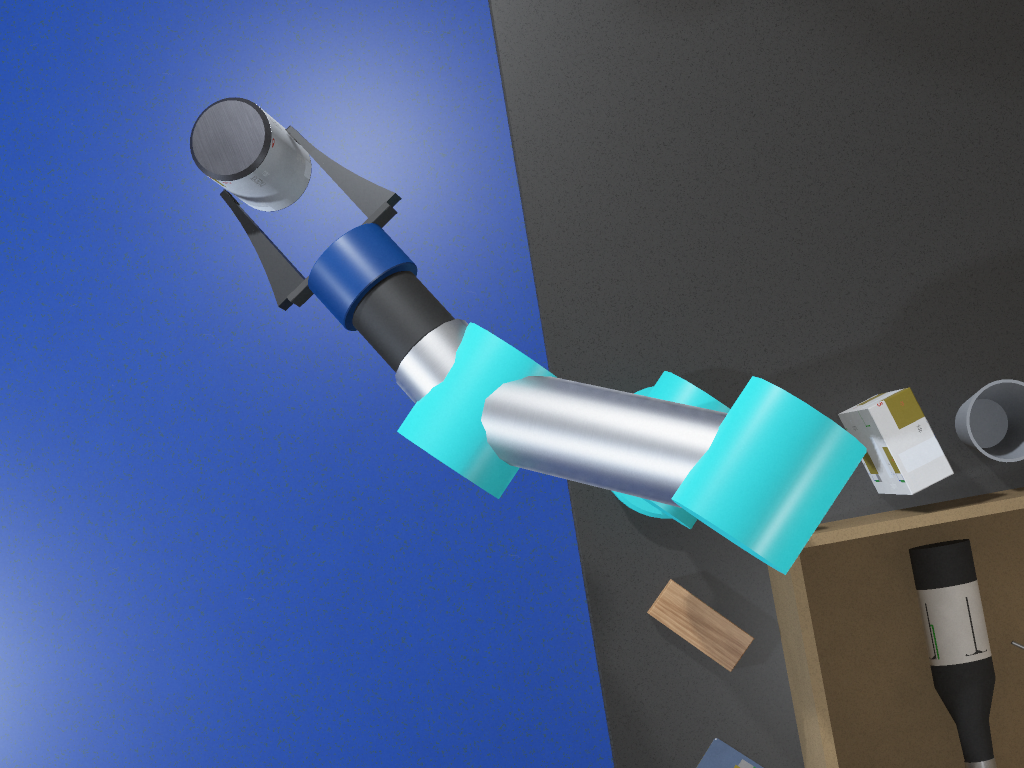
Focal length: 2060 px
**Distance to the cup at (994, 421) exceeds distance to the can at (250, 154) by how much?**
0.32 metres

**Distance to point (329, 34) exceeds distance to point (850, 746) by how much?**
0.97 metres

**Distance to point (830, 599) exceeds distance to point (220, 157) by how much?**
0.31 metres

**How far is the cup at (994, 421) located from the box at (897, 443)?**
0.22 metres

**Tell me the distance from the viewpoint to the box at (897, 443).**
1.90 metres

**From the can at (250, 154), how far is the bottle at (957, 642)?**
0.83 metres

